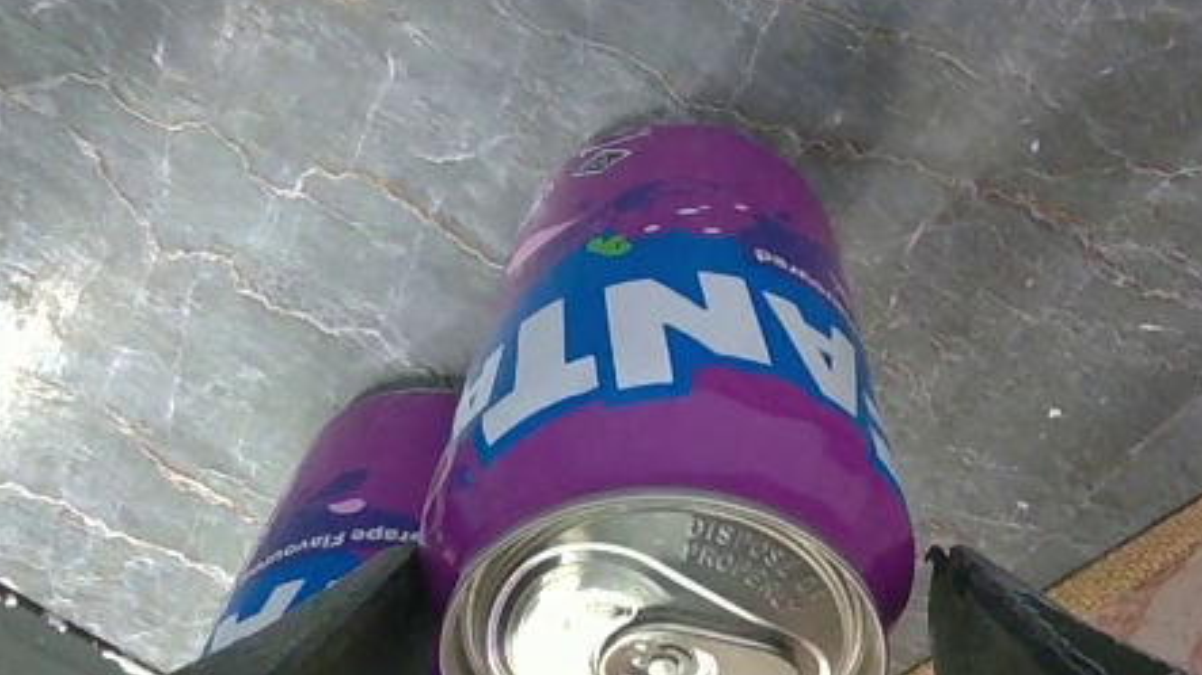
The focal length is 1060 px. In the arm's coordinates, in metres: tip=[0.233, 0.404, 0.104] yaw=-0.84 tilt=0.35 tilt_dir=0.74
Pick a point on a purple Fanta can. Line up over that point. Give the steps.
Purple Fanta can: pixel (671, 543)
Spot straight below the gripper: (678, 583)
Error right in the image: about 0.000 m
Error up in the image: about 0.022 m
Image right, in the arm's axes = (cos(yaw), sin(yaw)) = (cos(-0.84), sin(-0.84)) = (0.667, -0.745)
Image up, in the arm's axes = (-sin(yaw), cos(yaw)) = (0.745, 0.667)
Move = error right * image right + error up * image up = 0.000 * (0.667, -0.745) + 0.022 * (0.745, 0.667) = (0.016, 0.015) m
Target = tip + move = (0.233, 0.404) + (0.016, 0.015) = (0.249, 0.419) m
Length of the move = sqrt(0.016^2 + 0.015^2) = 0.022 m
Lined up before the move (within 0.02 m)? 0.022 >= 0.02, so no
